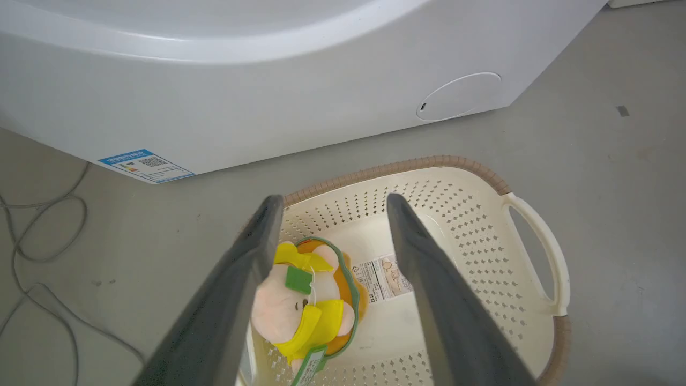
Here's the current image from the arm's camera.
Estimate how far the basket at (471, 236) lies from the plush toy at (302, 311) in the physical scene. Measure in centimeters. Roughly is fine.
23 cm
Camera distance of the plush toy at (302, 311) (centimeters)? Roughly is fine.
26 cm
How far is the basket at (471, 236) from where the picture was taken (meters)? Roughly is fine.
0.34 m
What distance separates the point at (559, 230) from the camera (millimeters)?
390 mm
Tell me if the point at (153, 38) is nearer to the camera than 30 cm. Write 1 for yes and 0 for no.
1
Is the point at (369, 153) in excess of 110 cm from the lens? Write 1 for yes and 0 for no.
0
